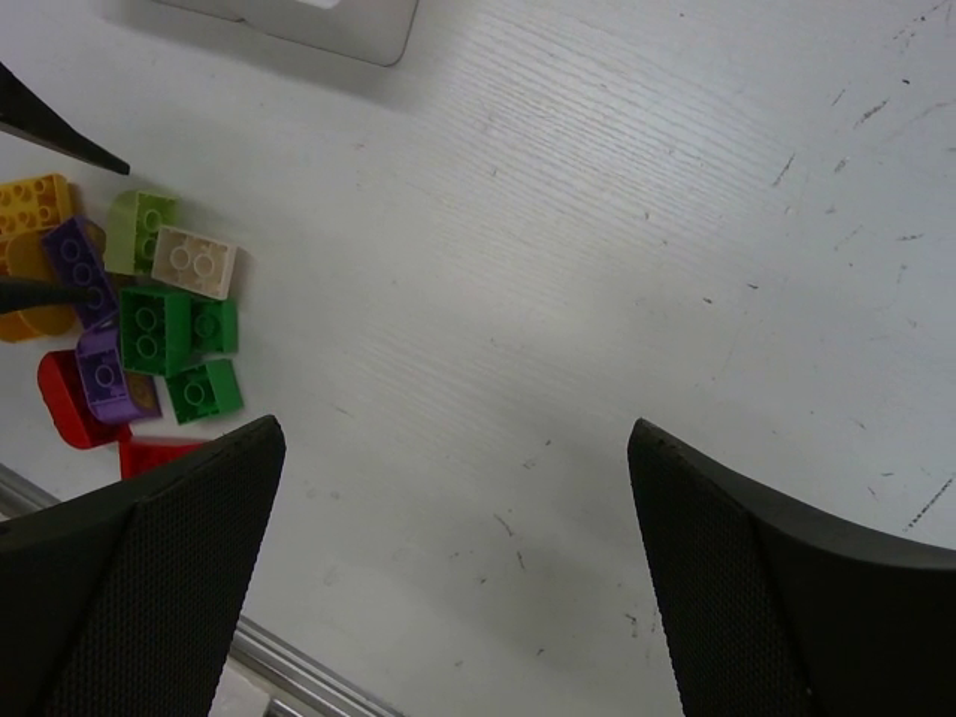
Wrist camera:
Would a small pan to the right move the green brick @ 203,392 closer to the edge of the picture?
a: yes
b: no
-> a
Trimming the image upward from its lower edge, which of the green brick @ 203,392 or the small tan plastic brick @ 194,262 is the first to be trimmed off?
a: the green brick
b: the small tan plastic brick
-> a
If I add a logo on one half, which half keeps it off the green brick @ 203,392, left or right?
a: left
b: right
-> b
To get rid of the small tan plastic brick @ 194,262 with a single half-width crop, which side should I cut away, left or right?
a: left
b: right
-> a
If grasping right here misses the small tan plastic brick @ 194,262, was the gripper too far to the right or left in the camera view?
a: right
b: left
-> a
